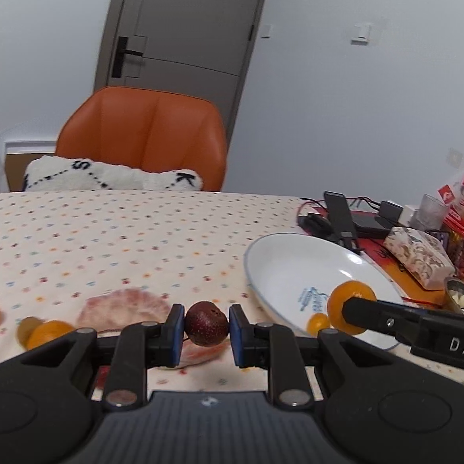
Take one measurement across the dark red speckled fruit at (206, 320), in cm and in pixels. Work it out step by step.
True span: about 2.3 cm
Edge pixels: (206, 301), (206, 347)
Span in pixels = 347 - 301 = 46 px
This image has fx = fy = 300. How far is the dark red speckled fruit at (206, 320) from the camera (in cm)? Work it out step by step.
Distance from the camera = focal length * true span / span in pixels = 300 * 2.3 / 46 = 15.0 cm
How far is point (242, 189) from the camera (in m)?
1.767
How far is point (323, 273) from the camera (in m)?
0.376
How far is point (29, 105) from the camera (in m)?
1.265
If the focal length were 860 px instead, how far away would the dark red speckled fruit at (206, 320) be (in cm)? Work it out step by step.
Distance from the camera = focal length * true span / span in pixels = 860 * 2.3 / 46 = 43.0 cm
